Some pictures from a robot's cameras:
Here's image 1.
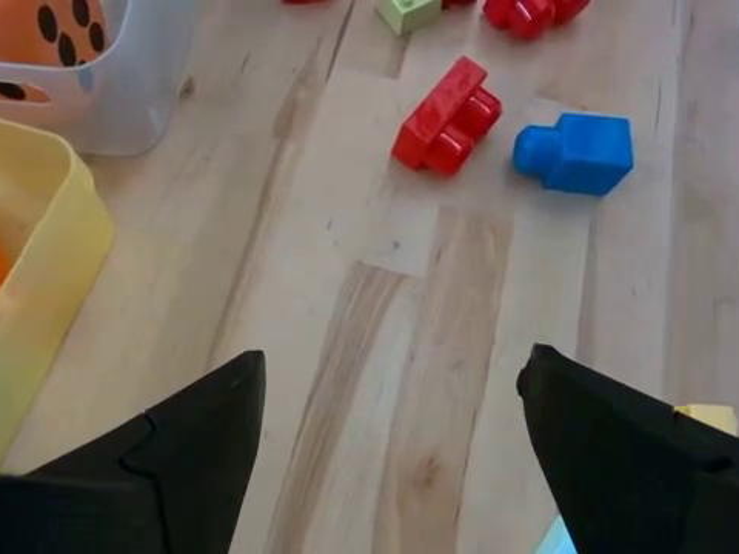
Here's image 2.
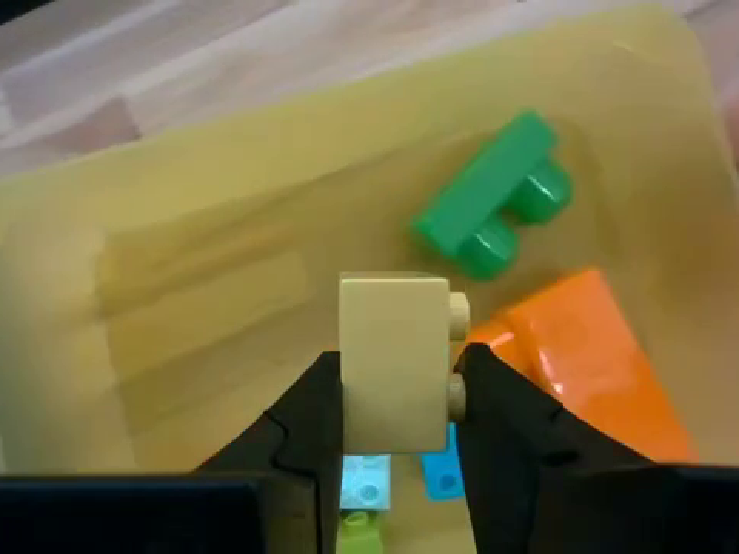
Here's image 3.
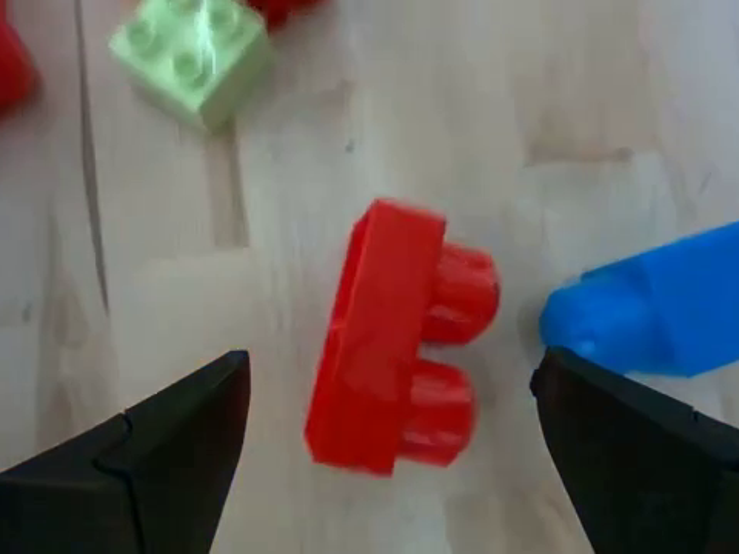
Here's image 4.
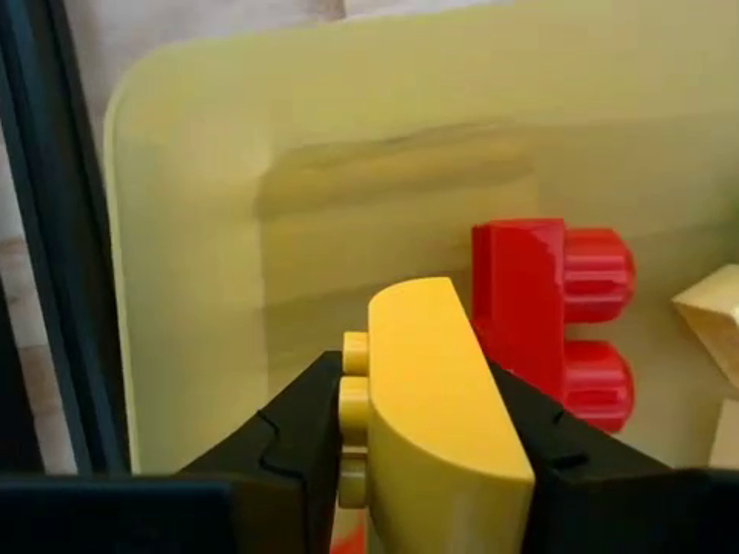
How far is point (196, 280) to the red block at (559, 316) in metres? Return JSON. {"value_m": 0.122}
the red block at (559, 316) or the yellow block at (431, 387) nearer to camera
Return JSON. {"value": "yellow block"}
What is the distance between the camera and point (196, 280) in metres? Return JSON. {"value_m": 0.178}
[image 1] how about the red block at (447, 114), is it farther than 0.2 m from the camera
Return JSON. {"value": true}
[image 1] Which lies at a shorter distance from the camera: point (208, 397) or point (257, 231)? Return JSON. {"value": "point (208, 397)"}
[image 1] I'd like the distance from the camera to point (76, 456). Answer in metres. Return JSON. {"value_m": 0.061}
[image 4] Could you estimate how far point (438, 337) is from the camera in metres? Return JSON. {"value_m": 0.087}
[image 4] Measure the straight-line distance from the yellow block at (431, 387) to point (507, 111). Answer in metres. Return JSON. {"value_m": 0.112}
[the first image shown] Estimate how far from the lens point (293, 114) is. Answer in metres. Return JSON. {"value_m": 0.309}
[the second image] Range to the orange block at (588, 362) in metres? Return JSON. {"value_m": 0.189}
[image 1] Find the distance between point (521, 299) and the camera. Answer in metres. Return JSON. {"value_m": 0.277}
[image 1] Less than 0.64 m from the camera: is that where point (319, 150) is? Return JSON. {"value": true}
